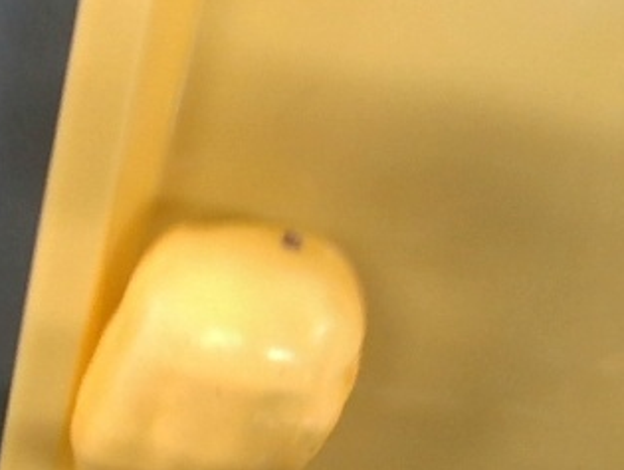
- farthest of the tray @ [549, 171] and the yellow-orange potato @ [216, 379]: the tray
- camera depth of point [70, 316]: 7 inches
- sensor-to-point [331, 318] distance: 6 inches
- point [349, 66] distance from viewpoint: 8 inches
